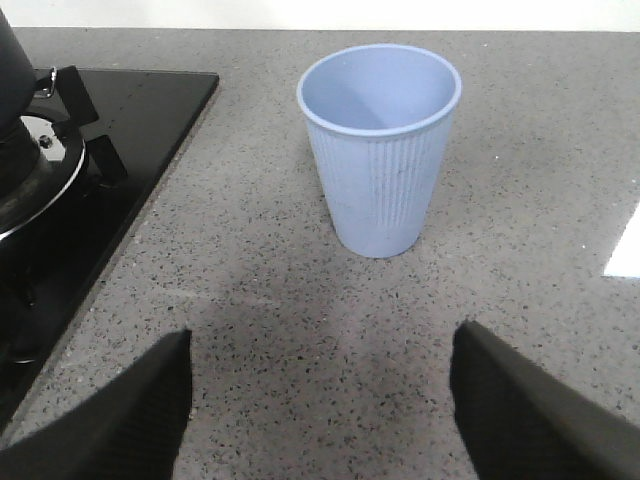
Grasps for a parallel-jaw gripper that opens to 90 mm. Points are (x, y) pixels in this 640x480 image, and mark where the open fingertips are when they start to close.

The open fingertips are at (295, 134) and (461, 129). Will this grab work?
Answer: Yes

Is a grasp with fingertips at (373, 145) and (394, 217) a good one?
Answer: Yes

